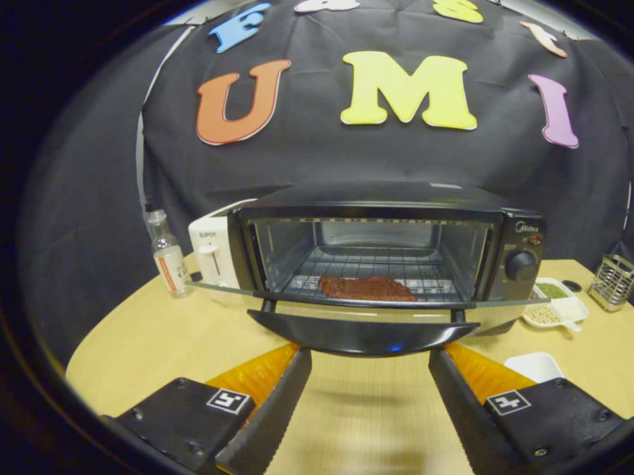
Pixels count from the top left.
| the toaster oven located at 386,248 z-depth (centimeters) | 44.3 |
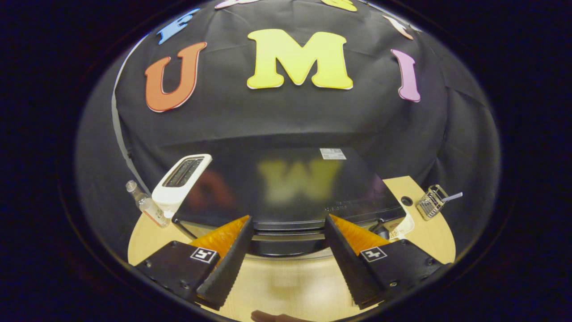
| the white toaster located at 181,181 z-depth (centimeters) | 26.6 |
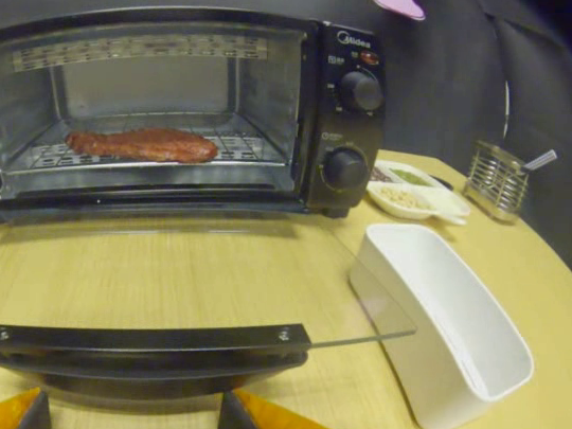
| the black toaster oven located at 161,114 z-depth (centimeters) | 42.3 |
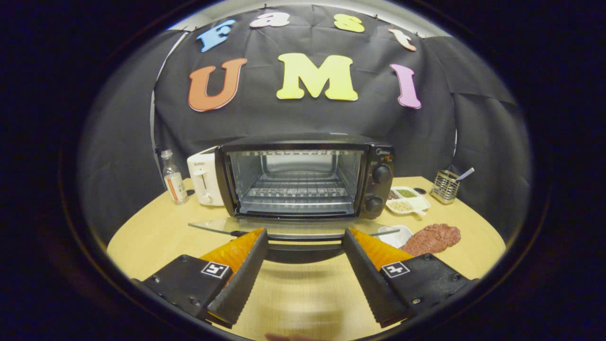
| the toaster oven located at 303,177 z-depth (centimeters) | 48.4 |
